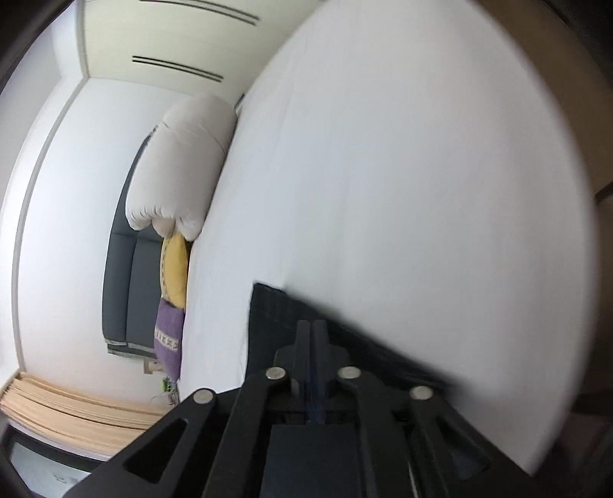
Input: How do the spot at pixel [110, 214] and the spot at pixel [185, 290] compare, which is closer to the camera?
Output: the spot at pixel [185, 290]
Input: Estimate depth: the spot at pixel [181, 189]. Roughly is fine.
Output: 0.8 m
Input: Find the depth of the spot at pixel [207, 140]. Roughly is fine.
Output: 0.9 m
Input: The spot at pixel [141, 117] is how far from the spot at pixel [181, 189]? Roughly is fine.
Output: 1.9 m
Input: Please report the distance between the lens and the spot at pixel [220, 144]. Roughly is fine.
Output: 0.9 m
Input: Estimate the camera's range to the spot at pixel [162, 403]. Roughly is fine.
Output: 1.8 m
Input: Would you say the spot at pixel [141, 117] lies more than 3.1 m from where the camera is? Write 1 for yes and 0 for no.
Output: 0
